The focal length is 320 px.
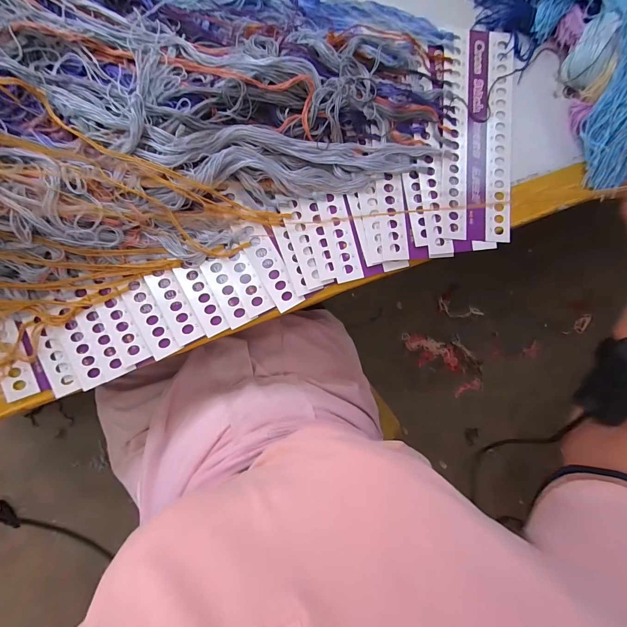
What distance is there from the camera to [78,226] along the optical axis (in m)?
0.296

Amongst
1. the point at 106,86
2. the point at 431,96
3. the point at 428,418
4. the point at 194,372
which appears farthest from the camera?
the point at 428,418

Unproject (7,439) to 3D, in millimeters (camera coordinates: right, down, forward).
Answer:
(-886, 365, 913)

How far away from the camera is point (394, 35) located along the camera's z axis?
1.147 ft

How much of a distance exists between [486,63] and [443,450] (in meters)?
1.139

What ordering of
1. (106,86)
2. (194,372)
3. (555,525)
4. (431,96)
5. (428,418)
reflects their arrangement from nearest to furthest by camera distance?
(555,525) < (106,86) < (431,96) < (194,372) < (428,418)

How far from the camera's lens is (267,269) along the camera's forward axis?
1.109ft

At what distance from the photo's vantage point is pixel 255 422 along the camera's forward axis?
0.339 meters

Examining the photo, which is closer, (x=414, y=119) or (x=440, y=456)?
(x=414, y=119)

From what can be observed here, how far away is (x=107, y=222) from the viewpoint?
0.985 feet

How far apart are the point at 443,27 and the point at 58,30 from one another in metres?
0.397

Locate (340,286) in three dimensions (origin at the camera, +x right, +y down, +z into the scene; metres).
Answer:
(0.029, -0.029, 0.347)

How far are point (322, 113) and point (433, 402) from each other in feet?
3.419

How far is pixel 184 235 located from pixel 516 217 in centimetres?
37.4

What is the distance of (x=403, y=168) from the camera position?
0.349 meters

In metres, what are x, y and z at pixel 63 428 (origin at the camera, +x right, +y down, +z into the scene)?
(-0.752, 0.345, 0.946)

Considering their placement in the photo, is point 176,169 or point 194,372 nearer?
point 176,169

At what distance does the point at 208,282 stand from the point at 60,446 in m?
1.023

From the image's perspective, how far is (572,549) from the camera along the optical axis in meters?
0.202

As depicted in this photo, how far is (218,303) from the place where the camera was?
332 mm

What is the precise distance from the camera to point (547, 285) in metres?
1.099

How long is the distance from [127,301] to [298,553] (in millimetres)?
278

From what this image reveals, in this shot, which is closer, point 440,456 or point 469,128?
point 469,128
